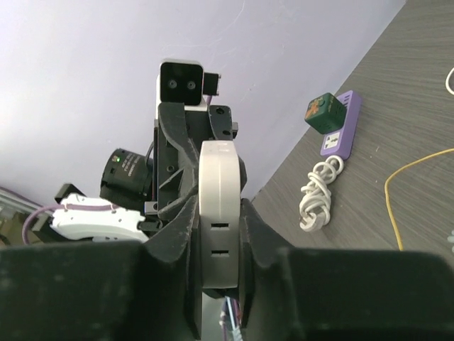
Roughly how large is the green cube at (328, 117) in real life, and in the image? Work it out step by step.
Real size ≈ 7.8 cm
Endpoints: (312, 101), (339, 128)
Apparent size = √((339 − 312)² + (128 − 101)²) = 38 px
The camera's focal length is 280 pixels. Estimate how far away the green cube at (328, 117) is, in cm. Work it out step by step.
Depth = focal length × real size / apparent size = 280 × 7.8 / 38 = 57.5 cm
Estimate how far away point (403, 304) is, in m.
0.03
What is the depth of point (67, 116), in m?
0.69
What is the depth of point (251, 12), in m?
0.65
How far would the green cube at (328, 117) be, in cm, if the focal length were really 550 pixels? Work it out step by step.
Depth = focal length × real size / apparent size = 550 × 7.8 / 38 = 112.9 cm
